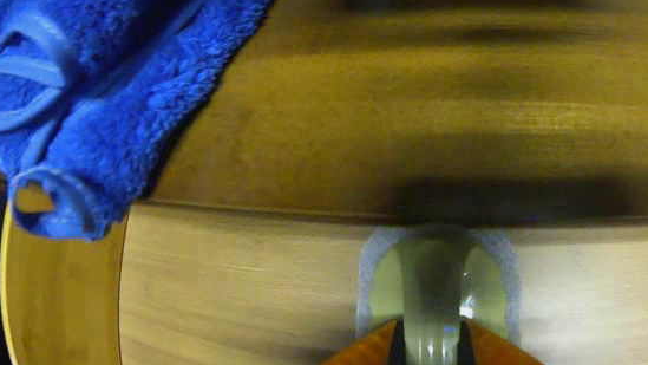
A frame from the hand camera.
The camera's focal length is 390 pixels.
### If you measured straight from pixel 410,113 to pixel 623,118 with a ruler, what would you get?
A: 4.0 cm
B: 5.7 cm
B: 5.7 cm

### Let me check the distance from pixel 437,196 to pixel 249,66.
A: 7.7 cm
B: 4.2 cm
A: 7.7 cm

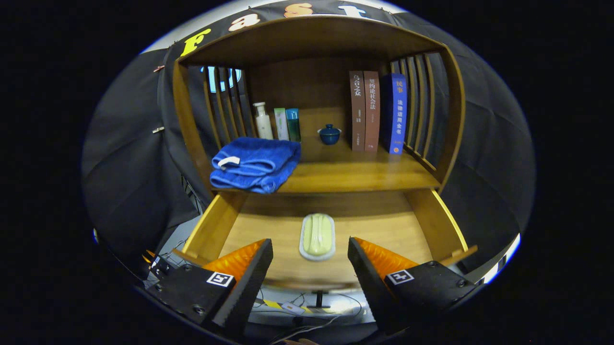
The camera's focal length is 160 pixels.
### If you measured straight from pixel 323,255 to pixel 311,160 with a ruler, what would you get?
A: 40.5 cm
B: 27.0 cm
B: 27.0 cm

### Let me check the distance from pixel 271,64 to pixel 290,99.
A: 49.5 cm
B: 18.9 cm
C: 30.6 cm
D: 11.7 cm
B: 18.9 cm

